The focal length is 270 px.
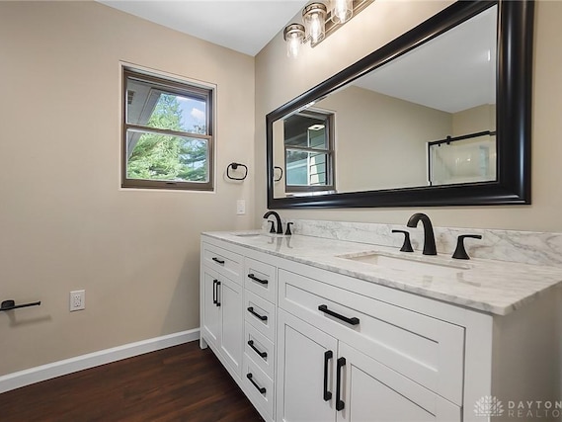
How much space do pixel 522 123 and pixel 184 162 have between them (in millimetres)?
2022

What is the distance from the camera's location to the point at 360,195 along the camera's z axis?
1470mm

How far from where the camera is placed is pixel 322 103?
66.8 inches

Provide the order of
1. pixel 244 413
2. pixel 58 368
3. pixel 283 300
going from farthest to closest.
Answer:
1. pixel 58 368
2. pixel 244 413
3. pixel 283 300

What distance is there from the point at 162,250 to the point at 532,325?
6.55 feet

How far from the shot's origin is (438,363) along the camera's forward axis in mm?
629

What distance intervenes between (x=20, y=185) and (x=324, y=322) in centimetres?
185

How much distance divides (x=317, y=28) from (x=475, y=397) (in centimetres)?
182

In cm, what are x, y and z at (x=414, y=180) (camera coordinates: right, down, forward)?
(59, -14, 124)

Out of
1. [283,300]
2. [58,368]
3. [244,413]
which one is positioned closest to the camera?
[283,300]

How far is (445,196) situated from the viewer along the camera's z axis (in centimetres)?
112

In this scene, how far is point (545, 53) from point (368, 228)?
0.87m

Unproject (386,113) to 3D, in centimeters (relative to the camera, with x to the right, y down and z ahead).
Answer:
(53, -50, 139)

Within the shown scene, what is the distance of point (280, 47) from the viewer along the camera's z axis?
2121 mm

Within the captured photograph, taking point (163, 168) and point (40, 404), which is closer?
point (40, 404)

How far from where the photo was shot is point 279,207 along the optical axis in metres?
2.10

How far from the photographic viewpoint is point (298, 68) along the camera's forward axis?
191 centimetres

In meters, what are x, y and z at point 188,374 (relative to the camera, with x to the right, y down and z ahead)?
(-0.59, 1.03, 1.67)

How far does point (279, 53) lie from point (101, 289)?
7.14 feet

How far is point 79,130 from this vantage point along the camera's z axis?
5.51 feet

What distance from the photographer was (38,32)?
156 centimetres

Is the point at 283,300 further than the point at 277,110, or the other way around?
the point at 277,110

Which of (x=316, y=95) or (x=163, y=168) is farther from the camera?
(x=163, y=168)
